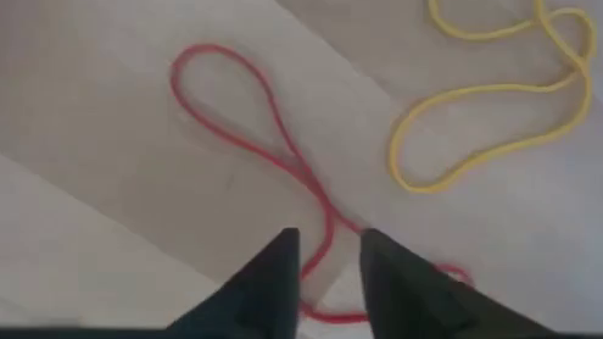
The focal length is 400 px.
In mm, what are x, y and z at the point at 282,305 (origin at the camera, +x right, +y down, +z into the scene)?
(-3, 23, 66)

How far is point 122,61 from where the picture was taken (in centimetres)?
12.6

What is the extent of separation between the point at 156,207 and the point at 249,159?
0.04 metres

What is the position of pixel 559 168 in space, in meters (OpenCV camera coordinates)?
(0.102, 0.000, 0.158)

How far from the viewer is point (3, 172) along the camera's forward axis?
12.9cm

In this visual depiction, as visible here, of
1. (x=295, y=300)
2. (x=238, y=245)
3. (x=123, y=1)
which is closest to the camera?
(x=295, y=300)

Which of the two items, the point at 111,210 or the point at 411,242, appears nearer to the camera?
the point at 111,210

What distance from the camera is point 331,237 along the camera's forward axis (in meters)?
0.15

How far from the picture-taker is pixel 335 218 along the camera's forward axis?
0.15m

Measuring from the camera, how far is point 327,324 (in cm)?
16.0

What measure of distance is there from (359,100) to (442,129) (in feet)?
0.11

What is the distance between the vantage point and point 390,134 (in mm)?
145

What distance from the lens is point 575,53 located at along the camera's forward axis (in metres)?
0.15

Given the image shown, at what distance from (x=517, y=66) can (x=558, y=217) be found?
6.5 cm

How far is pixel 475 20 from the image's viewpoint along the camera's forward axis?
0.14 meters

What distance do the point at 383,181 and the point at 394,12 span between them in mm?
59

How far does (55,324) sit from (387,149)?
140mm

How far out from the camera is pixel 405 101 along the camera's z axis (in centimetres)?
14.3

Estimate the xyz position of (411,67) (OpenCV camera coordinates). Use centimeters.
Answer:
(3.8, -3.6, 14.1)

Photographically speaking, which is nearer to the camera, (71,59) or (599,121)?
(71,59)

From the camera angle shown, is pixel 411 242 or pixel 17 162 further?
pixel 411 242

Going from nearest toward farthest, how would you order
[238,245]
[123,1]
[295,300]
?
1. [295,300]
2. [123,1]
3. [238,245]

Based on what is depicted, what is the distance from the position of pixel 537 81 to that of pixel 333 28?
3.12 inches
